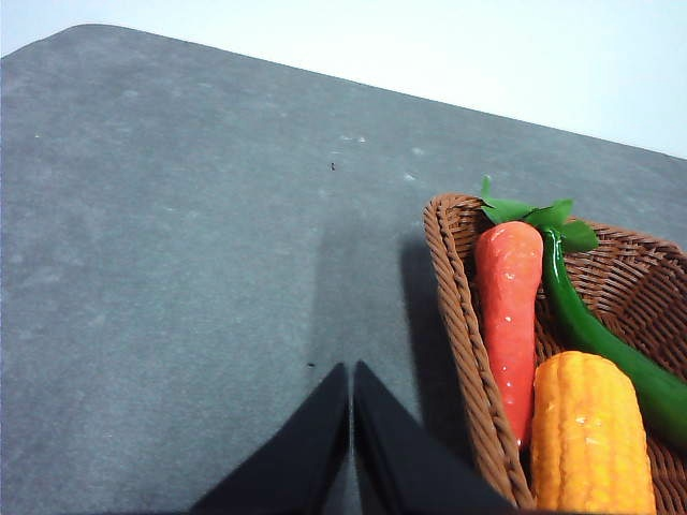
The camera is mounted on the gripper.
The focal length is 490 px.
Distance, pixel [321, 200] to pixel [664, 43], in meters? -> 0.592 m.
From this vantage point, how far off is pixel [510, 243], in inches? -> 11.6 in.
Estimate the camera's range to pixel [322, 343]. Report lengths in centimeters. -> 28.6 cm.
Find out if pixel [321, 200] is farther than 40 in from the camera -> No.
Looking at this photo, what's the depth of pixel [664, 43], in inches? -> 27.0 in.
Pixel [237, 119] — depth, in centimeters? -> 50.7 cm.
